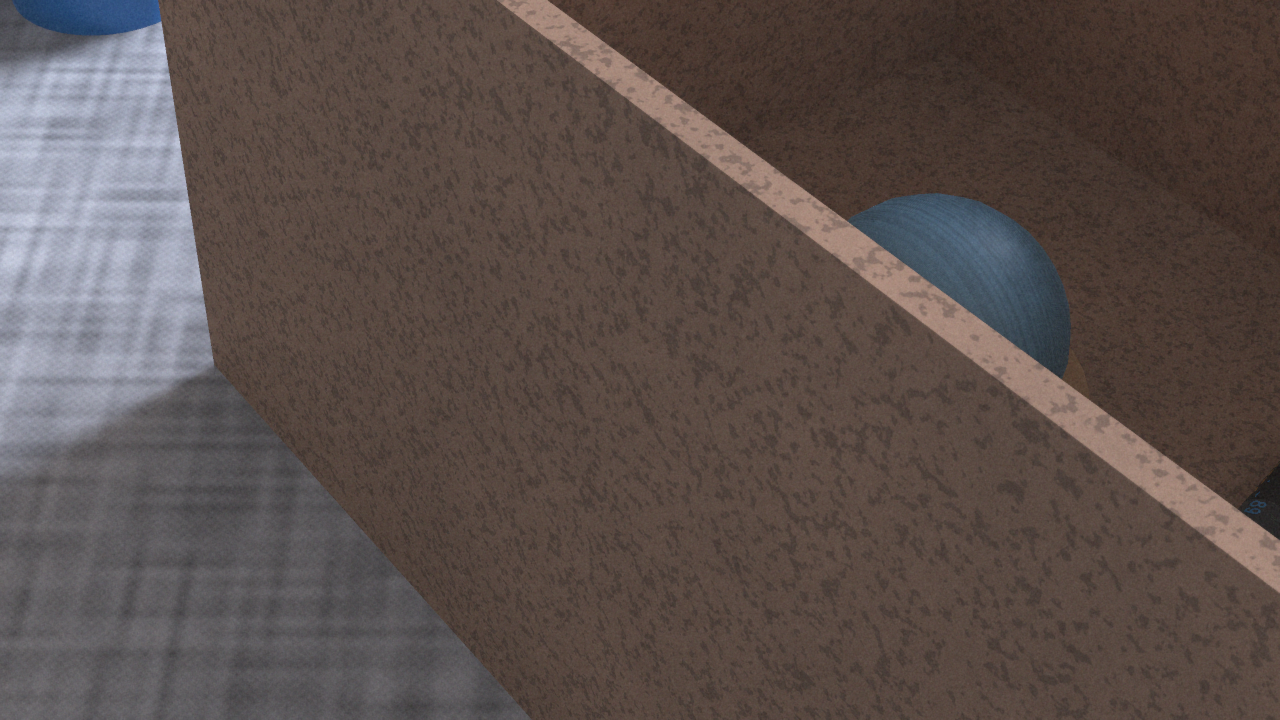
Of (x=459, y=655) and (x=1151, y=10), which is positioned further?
(x=1151, y=10)

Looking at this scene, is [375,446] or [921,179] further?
[921,179]

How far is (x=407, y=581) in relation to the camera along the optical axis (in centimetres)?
43.1

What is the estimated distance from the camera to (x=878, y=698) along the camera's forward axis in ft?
0.936

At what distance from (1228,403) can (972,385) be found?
0.870ft

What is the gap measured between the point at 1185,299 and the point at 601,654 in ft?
0.741

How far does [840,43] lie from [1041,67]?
61 mm

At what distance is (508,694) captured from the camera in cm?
40.8

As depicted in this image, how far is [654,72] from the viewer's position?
516mm

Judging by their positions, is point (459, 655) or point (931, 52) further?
point (931, 52)

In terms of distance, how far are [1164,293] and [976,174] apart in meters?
0.068

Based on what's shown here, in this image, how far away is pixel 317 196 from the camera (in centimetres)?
38.4

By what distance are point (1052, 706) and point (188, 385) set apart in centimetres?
28.3

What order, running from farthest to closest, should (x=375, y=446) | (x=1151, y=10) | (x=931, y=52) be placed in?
(x=931, y=52), (x=1151, y=10), (x=375, y=446)

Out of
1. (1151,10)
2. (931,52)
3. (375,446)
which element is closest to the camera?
(375,446)

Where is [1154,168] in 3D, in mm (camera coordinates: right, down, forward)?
(147, -55, 547)

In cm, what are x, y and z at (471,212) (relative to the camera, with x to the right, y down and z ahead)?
(-2.9, -2.6, 33.1)

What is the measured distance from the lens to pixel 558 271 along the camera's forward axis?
31.4 cm

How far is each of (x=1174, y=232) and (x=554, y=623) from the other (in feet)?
0.806

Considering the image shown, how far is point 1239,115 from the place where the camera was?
0.515 meters

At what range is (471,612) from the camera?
1.334ft

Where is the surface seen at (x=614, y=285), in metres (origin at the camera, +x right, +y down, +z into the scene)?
(-0.004, -0.012, 0.300)

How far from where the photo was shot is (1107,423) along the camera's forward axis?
0.228 metres
